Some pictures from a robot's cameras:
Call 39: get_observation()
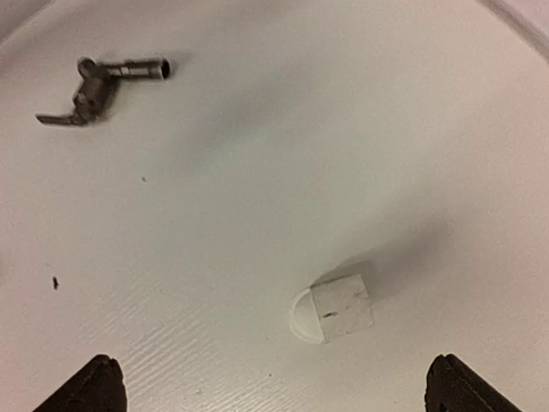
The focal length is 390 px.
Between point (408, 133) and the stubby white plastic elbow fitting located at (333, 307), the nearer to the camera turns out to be the stubby white plastic elbow fitting located at (333, 307).
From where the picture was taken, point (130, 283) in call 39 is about 287 millimetres away.
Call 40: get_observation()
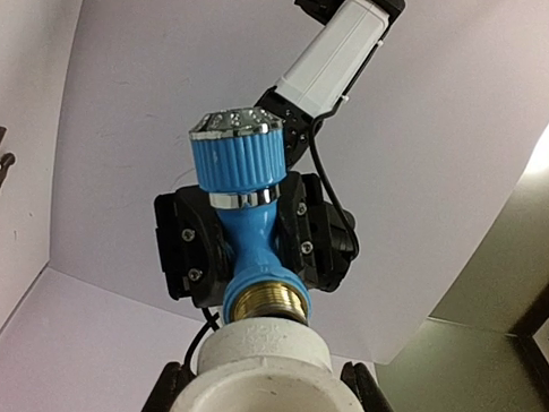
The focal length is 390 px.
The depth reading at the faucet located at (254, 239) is 152 millimetres.
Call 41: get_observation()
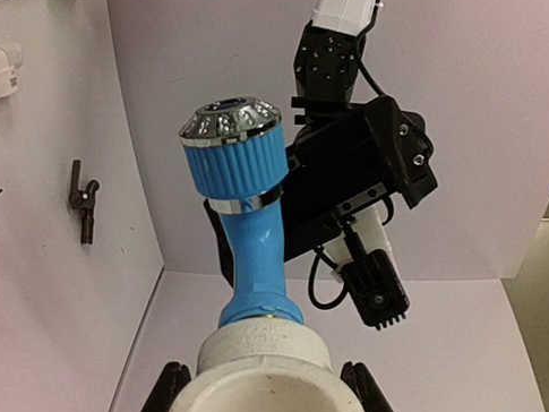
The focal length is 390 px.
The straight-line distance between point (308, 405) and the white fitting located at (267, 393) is 9 millimetres.
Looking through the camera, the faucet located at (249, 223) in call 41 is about 149 millimetres away.
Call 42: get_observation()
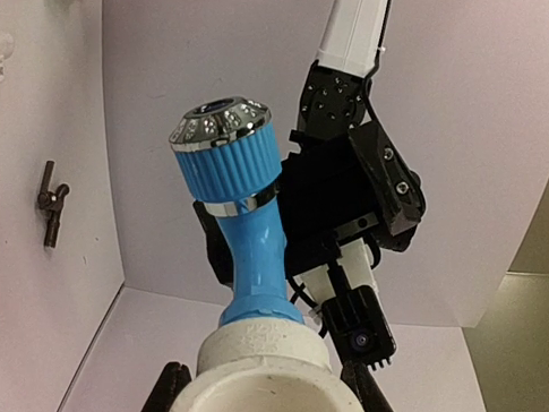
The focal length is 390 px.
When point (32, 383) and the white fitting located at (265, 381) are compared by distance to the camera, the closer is the white fitting located at (265, 381).
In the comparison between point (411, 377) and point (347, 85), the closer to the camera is point (347, 85).
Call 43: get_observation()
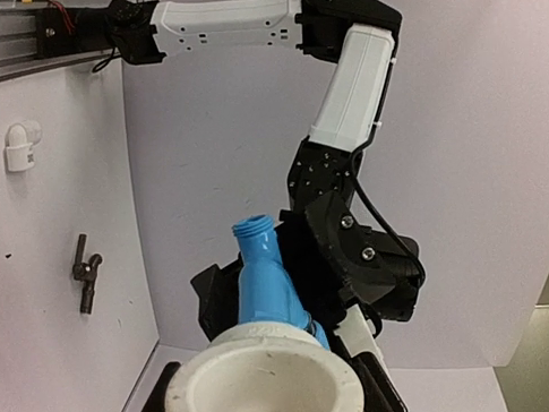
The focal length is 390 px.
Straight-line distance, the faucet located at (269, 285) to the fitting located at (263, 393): 69 millimetres.
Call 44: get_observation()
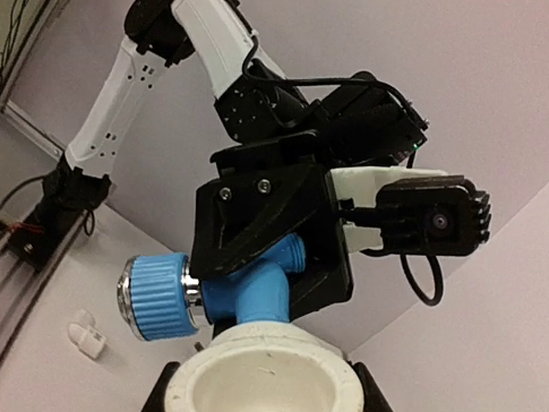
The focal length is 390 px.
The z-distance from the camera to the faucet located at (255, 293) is 141 millimetres.
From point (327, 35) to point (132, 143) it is 412 millimetres.
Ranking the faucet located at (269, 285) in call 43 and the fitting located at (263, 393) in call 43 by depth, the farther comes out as the faucet.
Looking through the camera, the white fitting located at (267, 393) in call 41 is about 74 millimetres away.
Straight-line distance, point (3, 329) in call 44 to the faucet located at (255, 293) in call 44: 449 millimetres.
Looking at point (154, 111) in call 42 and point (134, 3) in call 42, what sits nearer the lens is point (134, 3) in call 42.
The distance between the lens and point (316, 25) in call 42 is 625 millimetres.
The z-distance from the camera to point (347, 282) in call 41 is 261 millimetres.
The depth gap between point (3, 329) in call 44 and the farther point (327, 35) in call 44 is 227 millimetres.
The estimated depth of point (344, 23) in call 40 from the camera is 365 millimetres.
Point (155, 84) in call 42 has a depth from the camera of 697 millimetres.
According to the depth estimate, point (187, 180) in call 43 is 783 millimetres from the camera.
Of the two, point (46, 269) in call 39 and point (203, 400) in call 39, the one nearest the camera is point (203, 400) in call 39.
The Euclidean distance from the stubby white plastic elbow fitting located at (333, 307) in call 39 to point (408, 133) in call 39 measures 161 millimetres.
